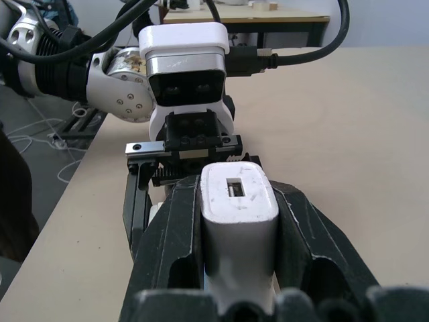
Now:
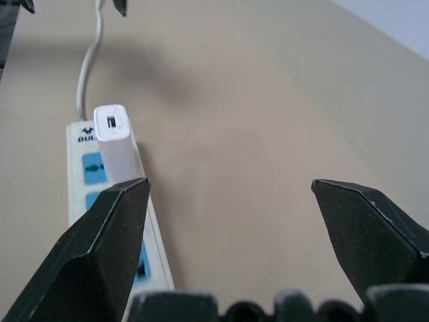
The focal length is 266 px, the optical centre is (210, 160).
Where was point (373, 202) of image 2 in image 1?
on the gripper
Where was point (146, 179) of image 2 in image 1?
on the gripper
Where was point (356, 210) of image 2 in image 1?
on the gripper
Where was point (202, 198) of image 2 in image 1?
out of view
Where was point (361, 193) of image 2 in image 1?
on the gripper
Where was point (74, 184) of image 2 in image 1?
hidden
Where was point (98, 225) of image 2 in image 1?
on the gripper
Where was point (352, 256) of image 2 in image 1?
on the gripper
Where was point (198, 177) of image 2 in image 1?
hidden
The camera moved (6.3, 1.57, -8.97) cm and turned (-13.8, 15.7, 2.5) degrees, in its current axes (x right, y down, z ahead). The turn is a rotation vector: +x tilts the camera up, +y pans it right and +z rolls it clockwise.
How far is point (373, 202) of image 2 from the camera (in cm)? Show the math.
Same point in image 1: it moves with the camera, so can't triangulate
Estimated depth ~ 7.0 cm
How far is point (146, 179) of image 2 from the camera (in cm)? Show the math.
Same point in image 1: it moves with the camera, so can't triangulate
Estimated depth ~ 10.1 cm
